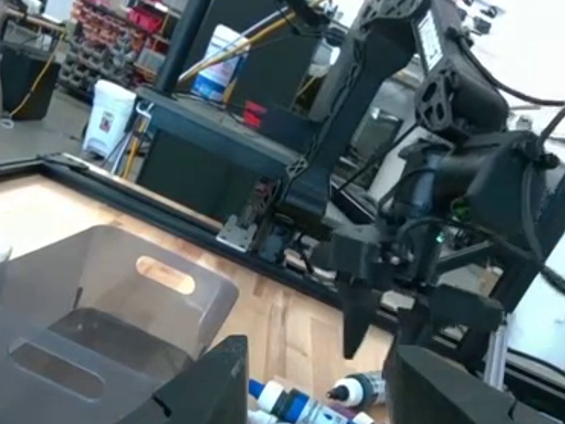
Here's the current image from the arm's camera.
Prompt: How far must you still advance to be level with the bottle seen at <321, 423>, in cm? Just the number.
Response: 23.4

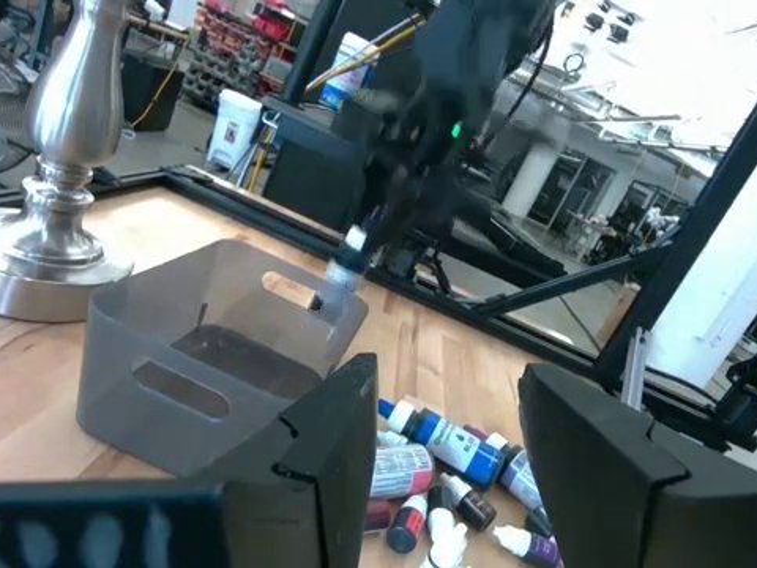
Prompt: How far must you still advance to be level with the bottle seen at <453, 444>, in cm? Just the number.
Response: 23.9

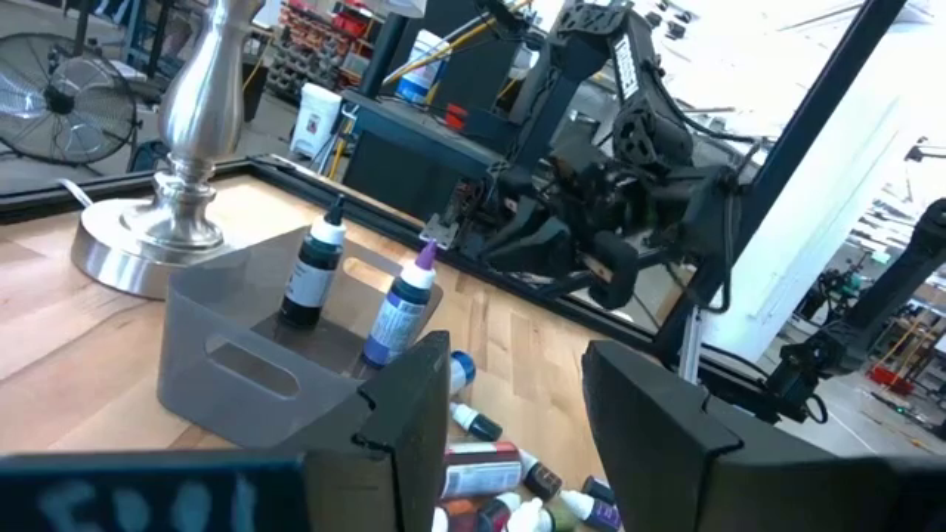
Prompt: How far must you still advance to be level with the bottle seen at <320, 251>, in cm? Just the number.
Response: 30.6

